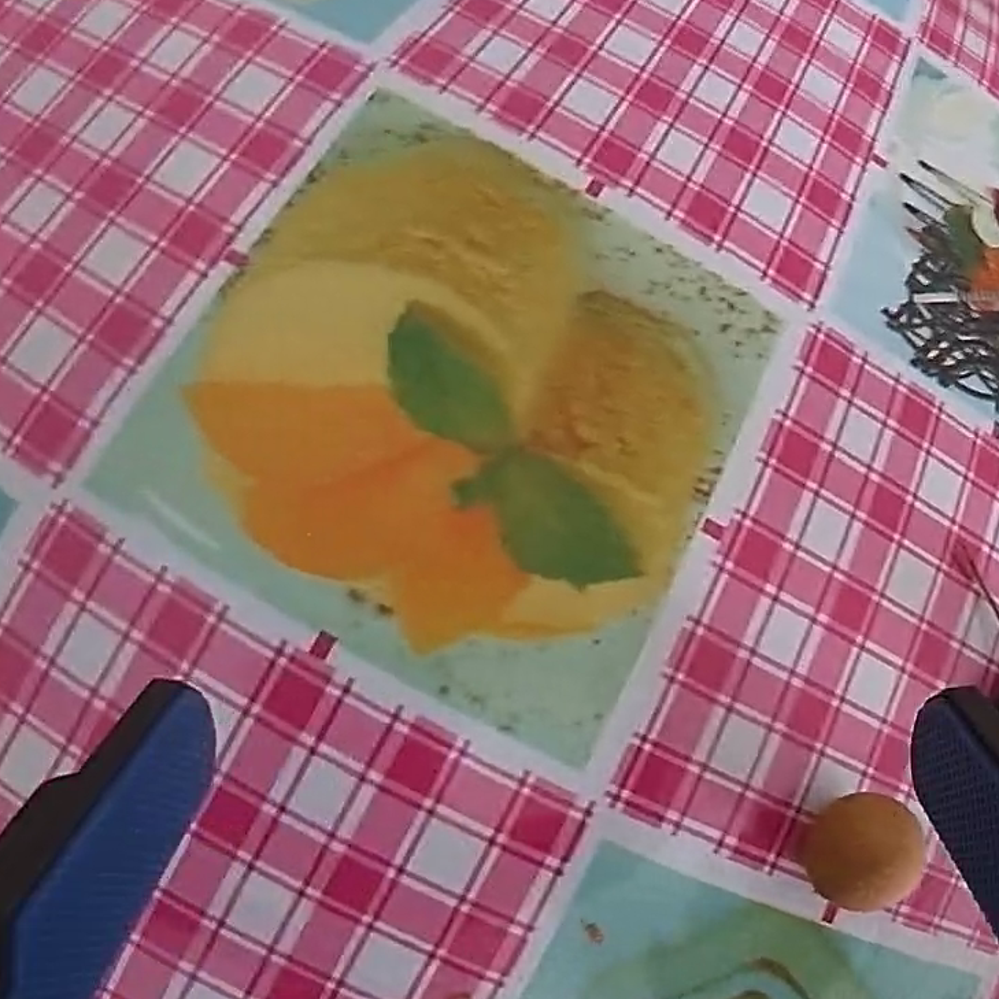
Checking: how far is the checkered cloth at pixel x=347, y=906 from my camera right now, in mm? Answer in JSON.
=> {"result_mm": 137}
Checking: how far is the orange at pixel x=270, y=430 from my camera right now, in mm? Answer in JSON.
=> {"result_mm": 161}
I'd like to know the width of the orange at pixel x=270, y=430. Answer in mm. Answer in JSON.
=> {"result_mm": 20}
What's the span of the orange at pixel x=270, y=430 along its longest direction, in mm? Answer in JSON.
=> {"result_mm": 44}
